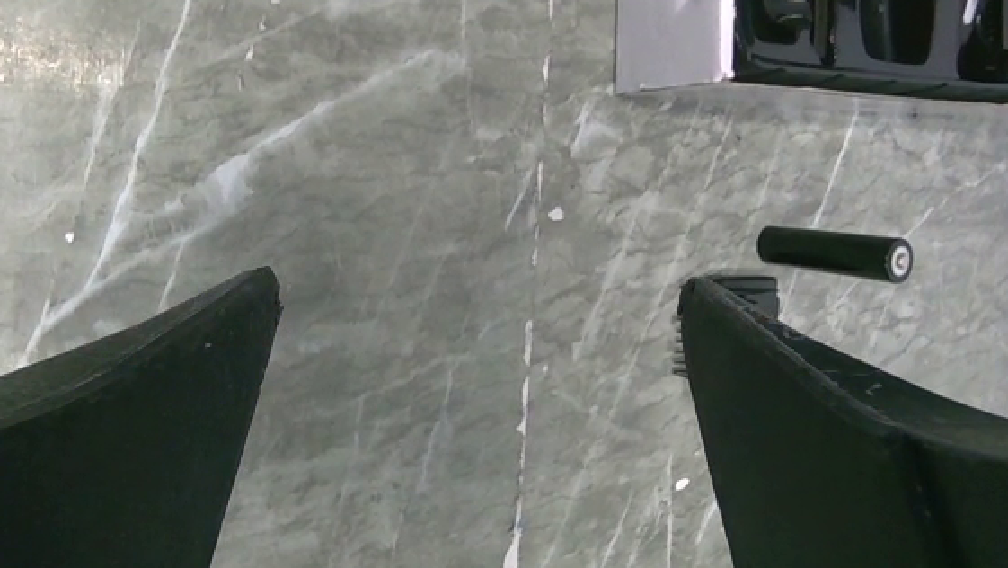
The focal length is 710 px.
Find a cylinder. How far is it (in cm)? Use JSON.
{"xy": [879, 257], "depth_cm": 27.5}
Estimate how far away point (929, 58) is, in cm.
29.5
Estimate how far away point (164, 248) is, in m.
0.21
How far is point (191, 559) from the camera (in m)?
0.11
